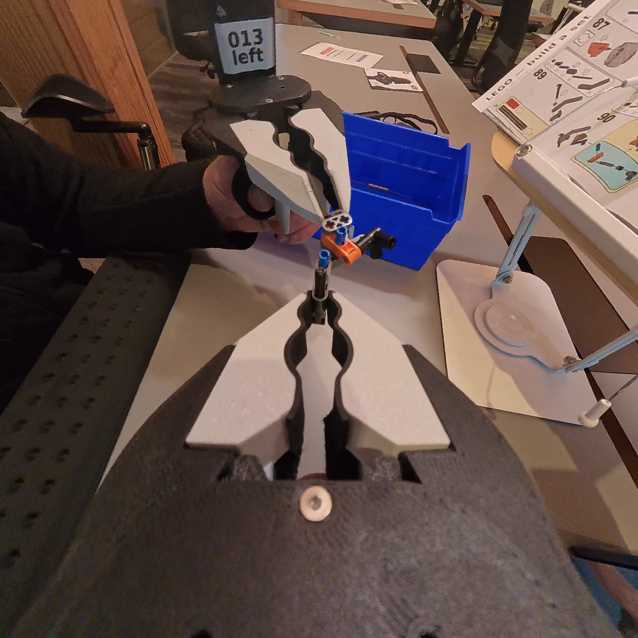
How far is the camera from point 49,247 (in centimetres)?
33.0

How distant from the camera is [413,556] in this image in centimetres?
4.3

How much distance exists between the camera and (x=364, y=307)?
0.358 m

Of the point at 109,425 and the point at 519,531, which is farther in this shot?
the point at 109,425

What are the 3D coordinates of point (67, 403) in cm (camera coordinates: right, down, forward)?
(-22.9, 7.7, 24.5)

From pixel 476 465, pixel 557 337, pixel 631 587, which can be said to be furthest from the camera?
pixel 557 337

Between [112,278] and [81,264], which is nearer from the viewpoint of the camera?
[112,278]

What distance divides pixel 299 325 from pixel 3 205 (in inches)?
14.66

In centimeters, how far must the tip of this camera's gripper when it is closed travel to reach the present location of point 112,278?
30.8

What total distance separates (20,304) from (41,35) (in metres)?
0.468

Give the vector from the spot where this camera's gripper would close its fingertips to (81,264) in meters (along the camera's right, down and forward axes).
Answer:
(-0.318, -0.058, 0.205)

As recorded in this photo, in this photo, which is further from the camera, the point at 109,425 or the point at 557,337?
the point at 557,337

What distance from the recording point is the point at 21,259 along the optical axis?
26.4 centimetres

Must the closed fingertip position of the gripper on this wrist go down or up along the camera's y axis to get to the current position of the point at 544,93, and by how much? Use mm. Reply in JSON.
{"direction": "up", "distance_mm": 210}

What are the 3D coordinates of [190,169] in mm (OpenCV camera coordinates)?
(-144, -167, 300)

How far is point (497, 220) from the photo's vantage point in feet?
1.609

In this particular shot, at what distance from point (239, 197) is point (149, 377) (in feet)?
0.700

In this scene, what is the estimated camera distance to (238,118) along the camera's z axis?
18.0 centimetres

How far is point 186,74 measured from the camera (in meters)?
2.743

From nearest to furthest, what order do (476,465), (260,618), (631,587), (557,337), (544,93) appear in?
(260,618) → (476,465) → (631,587) → (544,93) → (557,337)

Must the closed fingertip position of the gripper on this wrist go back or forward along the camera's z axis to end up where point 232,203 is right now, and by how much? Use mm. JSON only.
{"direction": "forward", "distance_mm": 92}

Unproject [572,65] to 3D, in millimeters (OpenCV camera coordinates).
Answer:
(244, -243, 257)

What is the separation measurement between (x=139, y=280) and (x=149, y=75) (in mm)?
3656

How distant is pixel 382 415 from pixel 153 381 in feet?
0.942

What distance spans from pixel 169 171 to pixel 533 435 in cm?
49.4

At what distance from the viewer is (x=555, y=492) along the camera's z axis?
253 millimetres

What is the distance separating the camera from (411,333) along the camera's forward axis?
1.118ft
